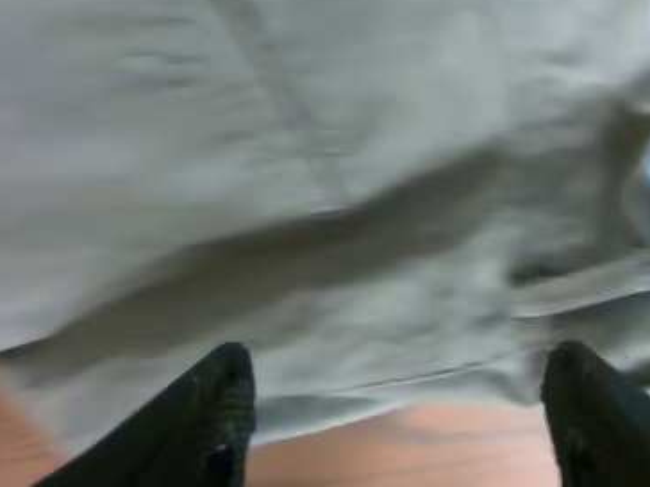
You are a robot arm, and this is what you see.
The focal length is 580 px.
(1) Is the pointing axis of your fingers within 1.2 inches of the cloth @ (274, 79)?
Solution: no
(2) Distance from the jaw tips to the cloth @ (274, 79) along the approach axis? No need to be exact. Tell me briefly.
Solution: Approximately 5 inches.
